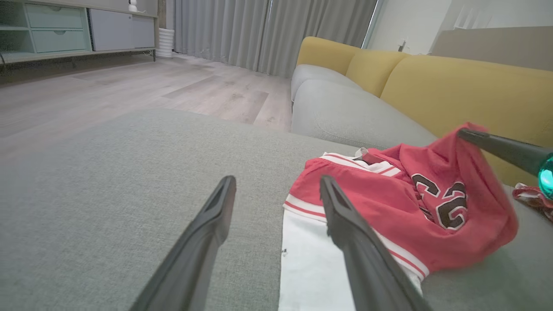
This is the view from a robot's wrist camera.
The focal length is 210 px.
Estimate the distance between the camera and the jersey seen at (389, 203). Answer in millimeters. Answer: 226 mm
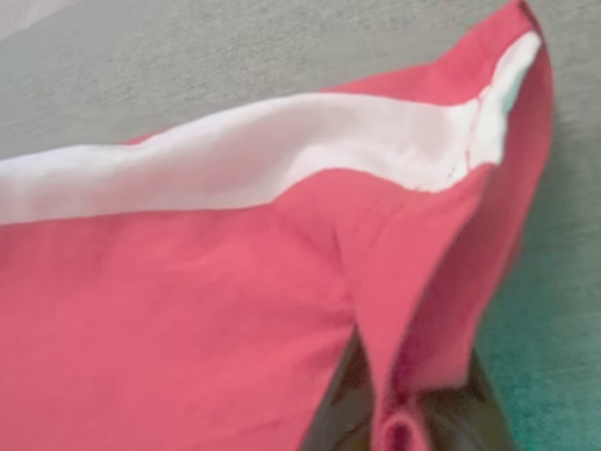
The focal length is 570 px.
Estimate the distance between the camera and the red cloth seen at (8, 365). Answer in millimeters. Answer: 156 mm
